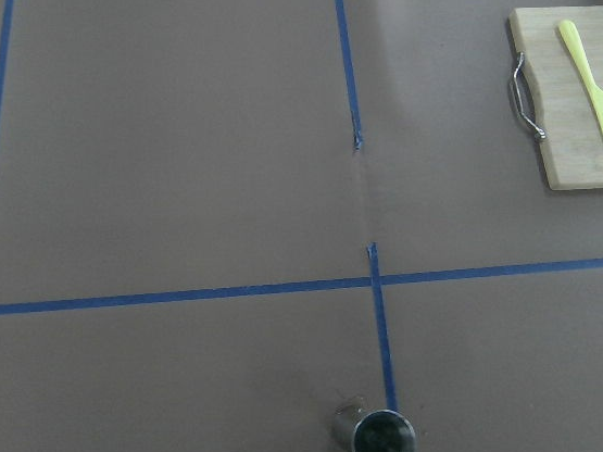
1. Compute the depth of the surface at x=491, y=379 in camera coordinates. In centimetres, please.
50.9 cm
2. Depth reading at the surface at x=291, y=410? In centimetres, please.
48.6 cm
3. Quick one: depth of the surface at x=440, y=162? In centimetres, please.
57.4 cm
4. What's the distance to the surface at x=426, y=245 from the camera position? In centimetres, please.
54.5 cm
